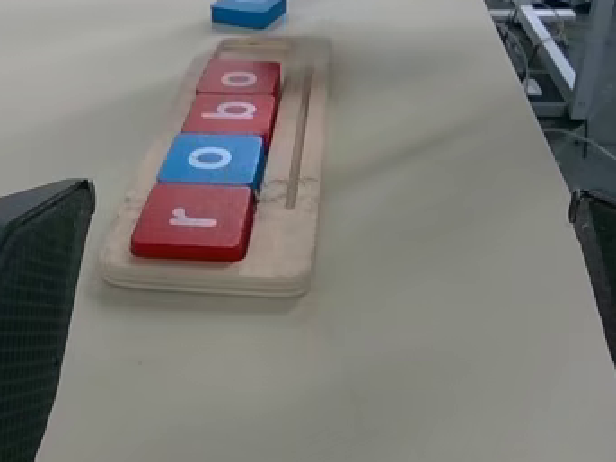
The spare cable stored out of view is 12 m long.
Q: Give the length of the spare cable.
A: 12 m
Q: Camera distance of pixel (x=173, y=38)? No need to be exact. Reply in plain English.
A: Approximately 34 cm.
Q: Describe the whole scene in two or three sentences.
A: A wooden board holding a row of red and blue letter tiles lies on a pale tabletop, with another blue piece beyond it. Dark gripper fingers show at the left and right edges. Past the table's edge at the upper right are a metal frame and some cables.
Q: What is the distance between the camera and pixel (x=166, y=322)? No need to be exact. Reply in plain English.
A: Roughly 19 cm from the viewpoint.
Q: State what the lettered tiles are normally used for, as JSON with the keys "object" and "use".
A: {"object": "lettered tiles", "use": "spelling words and learning letters"}
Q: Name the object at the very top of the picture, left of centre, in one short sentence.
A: It is a blue block or tile.
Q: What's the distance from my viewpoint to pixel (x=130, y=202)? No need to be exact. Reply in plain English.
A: Roughly 22 cm.
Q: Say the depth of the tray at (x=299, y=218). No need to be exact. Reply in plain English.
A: Estimated at 21 cm.
